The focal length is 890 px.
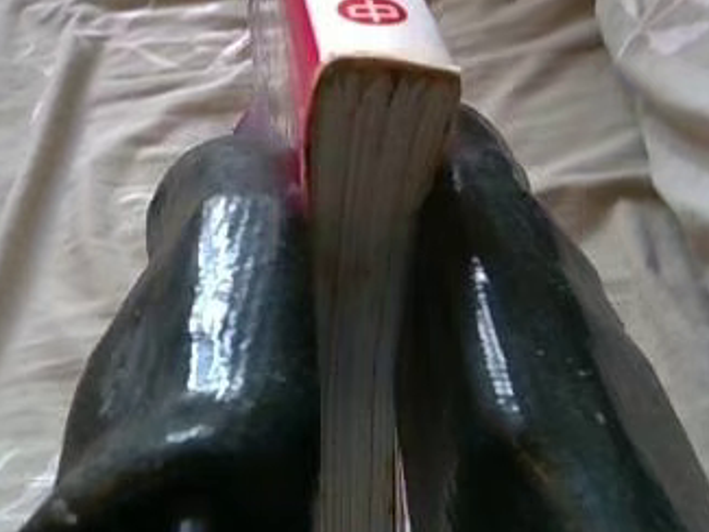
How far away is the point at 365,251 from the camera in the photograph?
7.5 cm

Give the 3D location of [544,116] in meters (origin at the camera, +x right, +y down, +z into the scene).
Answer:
(0.116, -0.093, 0.537)

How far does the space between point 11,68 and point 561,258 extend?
0.68m

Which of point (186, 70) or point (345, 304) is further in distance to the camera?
point (186, 70)

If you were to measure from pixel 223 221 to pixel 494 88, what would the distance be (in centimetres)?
51.7

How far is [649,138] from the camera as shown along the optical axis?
47.7 centimetres

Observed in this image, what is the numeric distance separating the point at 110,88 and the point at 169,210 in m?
0.59

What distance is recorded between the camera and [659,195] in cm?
48.1

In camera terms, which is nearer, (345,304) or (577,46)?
(345,304)

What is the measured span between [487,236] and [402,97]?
0.01 meters

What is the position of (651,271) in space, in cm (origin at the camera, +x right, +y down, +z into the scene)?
(14.9, 0.2, 45.3)

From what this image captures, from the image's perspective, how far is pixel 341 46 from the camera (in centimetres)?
6.5

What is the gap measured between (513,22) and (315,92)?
562 millimetres

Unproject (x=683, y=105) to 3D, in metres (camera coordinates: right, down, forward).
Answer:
(0.165, -0.081, 0.441)

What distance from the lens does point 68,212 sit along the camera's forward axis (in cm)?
55.1

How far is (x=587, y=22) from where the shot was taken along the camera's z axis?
57.6cm

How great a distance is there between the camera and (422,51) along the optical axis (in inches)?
2.60

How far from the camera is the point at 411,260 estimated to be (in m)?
0.08

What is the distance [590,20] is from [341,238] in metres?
0.55

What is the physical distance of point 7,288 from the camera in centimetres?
51.6
